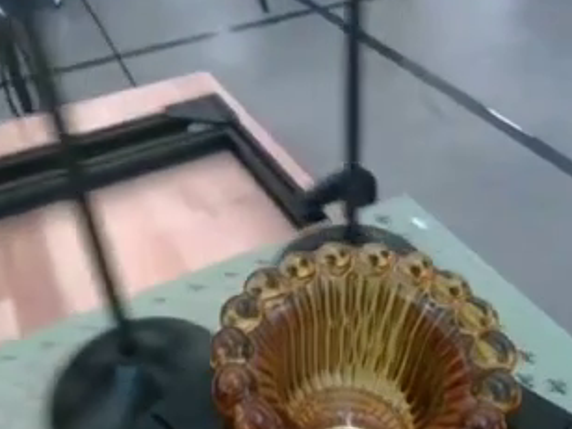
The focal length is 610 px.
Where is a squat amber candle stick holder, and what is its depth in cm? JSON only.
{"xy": [364, 359], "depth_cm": 9.7}
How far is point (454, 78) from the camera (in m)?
2.563
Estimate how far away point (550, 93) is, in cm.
242.9
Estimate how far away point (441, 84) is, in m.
2.524
